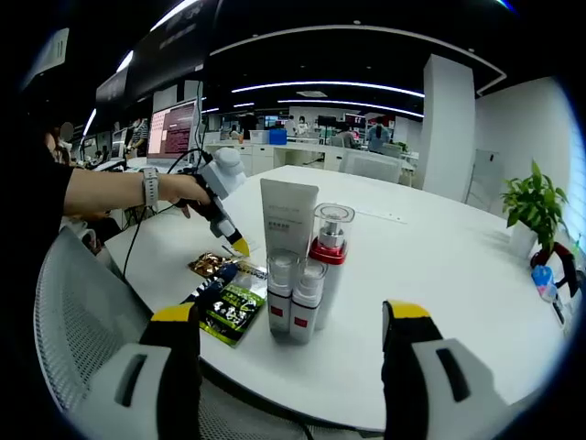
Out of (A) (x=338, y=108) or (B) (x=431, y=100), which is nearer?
(B) (x=431, y=100)

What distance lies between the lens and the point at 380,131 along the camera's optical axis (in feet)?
11.08

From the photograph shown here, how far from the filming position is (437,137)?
1818 mm

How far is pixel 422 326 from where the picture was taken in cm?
6.9

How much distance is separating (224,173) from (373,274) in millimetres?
323

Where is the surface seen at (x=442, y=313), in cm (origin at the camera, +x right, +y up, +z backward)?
(26.3, -16.3, -22.6)

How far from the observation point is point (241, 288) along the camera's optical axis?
29.0 cm

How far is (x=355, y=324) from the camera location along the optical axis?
0.774 feet

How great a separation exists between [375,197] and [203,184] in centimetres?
68.4

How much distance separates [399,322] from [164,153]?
0.82m

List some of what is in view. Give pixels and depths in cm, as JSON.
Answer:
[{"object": "red collar", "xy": [330, 252], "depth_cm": 18.1}]

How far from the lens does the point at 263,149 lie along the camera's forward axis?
2.75 m

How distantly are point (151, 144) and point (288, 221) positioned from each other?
2.704ft

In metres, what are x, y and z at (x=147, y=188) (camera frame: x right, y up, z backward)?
(-0.207, 0.045, -0.220)

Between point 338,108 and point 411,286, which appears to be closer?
point 411,286

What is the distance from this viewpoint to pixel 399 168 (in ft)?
3.58

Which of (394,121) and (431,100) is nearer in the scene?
(431,100)

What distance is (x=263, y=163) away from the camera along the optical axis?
2839 mm
